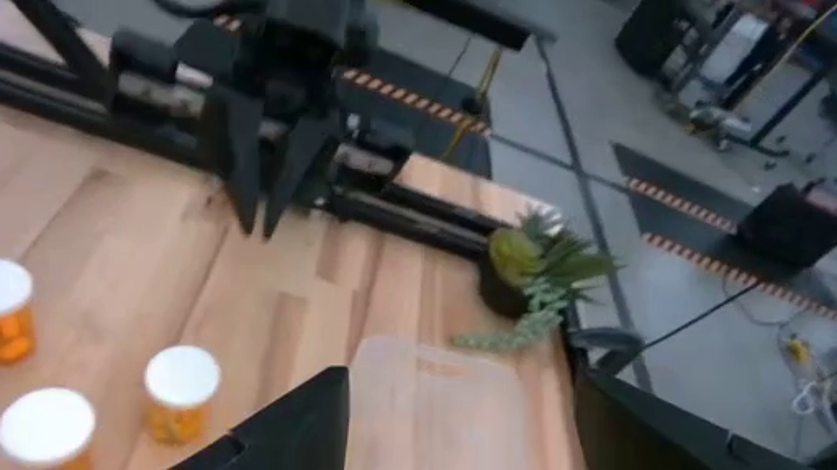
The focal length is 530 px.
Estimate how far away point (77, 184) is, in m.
0.49
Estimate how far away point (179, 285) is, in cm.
46.4
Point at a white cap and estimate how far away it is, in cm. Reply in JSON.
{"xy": [46, 426], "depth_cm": 29.6}
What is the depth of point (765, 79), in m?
3.87
